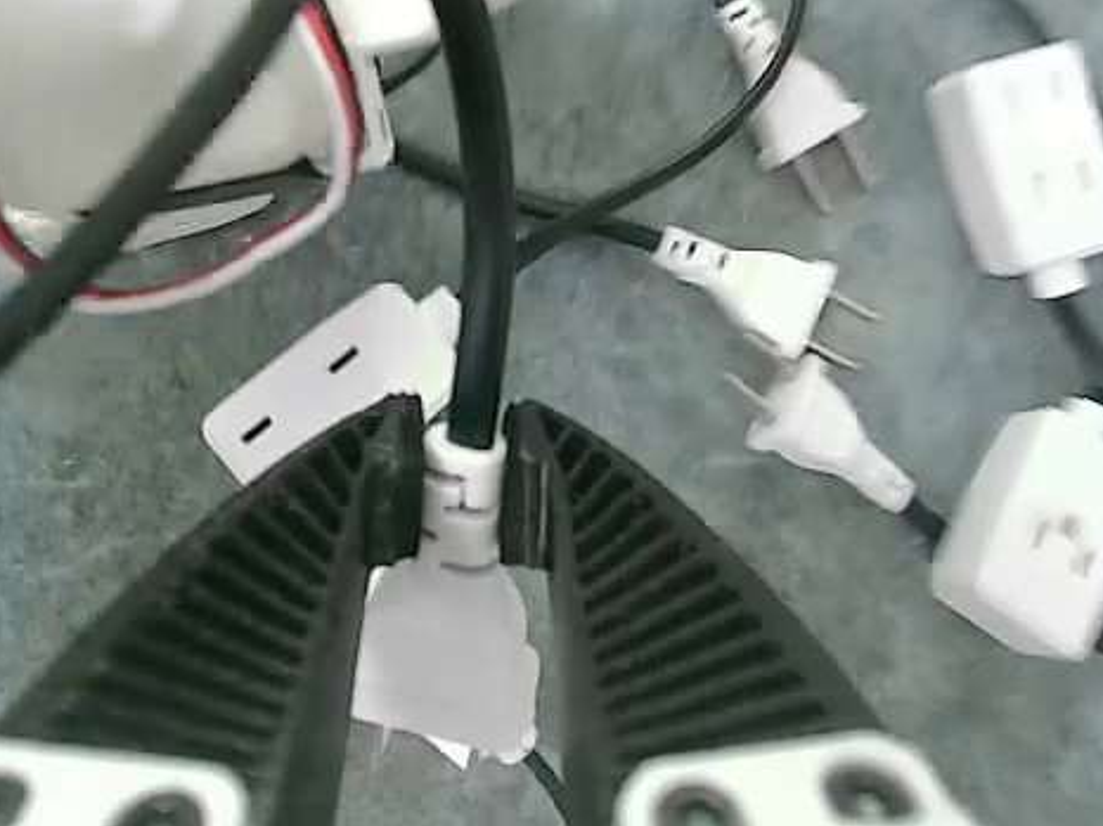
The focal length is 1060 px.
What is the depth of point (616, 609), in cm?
9.6
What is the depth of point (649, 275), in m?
0.25
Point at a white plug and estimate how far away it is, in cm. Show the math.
Pixel: (1033, 550)
Opposite edges: (1001, 640), (1087, 402)
Apparent span = sqrt((1087 - 1001)**2 + (640 - 402)**2) = 253 px
True span ~ 5.8 cm
Distance from the camera = focal length * true span / apparent span = 1060 * 5.8 / 253 = 24.3 cm
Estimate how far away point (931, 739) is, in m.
0.24
